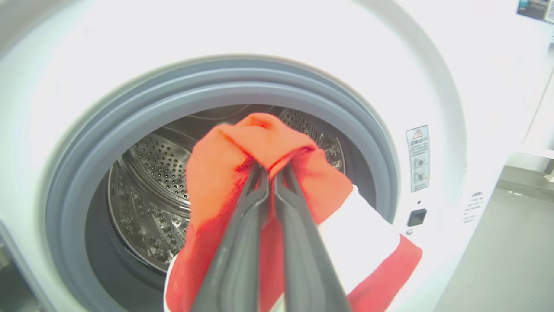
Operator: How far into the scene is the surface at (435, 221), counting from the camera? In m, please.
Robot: 0.266 m
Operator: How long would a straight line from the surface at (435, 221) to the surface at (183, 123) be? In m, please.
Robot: 0.503 m
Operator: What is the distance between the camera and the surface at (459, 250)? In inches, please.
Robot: 11.3 in
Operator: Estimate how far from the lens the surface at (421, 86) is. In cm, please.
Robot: 19.0 cm
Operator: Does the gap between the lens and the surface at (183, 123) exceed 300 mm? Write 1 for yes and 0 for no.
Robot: 1
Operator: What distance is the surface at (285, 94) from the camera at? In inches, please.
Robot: 6.5 in
